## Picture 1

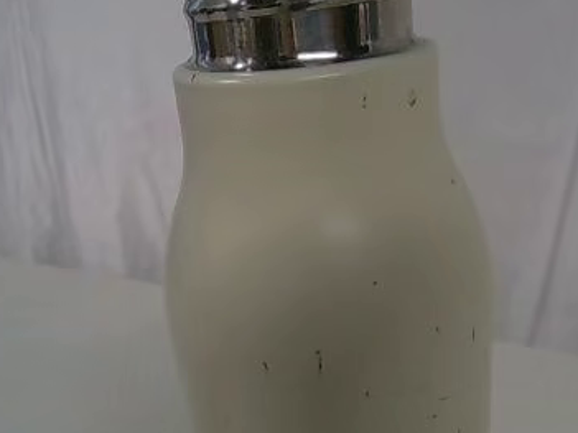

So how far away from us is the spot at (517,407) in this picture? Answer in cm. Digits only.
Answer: 39.7
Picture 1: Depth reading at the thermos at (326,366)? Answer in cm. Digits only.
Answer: 11.6
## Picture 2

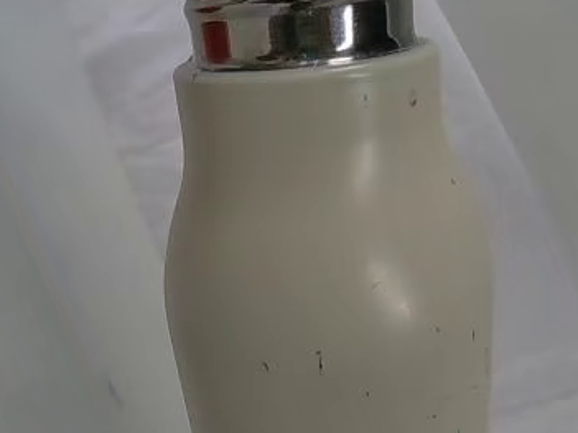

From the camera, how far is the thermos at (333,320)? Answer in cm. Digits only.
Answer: 11.4
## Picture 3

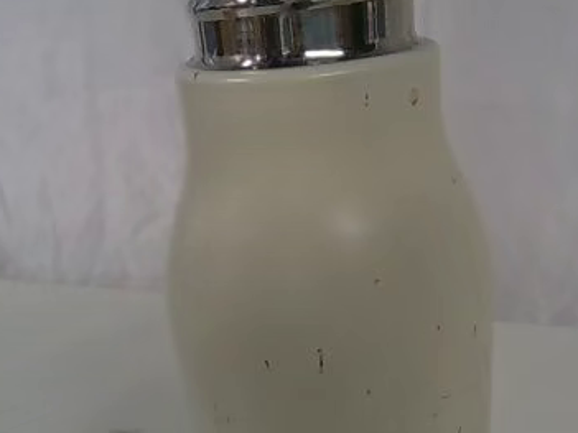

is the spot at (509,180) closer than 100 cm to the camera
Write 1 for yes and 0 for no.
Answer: 1
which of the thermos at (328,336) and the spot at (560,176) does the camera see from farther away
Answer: spot at (560,176)
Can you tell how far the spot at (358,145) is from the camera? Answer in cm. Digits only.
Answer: 11.2
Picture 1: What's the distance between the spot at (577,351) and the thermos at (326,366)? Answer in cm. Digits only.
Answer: 44.7
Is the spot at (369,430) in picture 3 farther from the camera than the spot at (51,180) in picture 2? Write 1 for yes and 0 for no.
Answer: 0
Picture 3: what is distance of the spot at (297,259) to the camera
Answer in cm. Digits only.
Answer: 11.2
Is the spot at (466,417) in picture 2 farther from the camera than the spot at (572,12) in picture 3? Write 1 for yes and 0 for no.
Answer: 0
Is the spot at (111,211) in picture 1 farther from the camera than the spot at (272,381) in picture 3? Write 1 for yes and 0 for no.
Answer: 1
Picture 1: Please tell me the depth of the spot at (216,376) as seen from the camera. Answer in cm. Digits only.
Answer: 12.5
